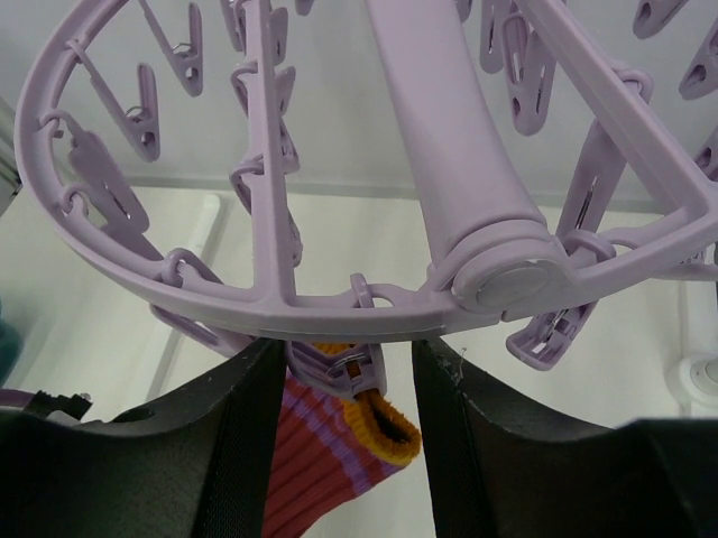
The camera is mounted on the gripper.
Please report the distance between the fingertips and the peg at pixel (338, 361). Use centimetres.
Answer: about 1.2 centimeters
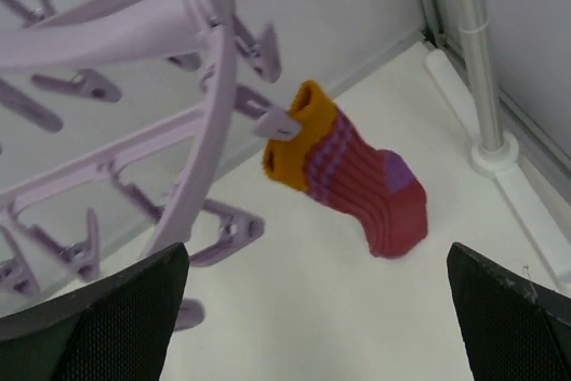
Please report the distance between the fingertips and the white metal pole at pixel (473, 27). Use centimetres.
Answer: about 25.5 centimeters
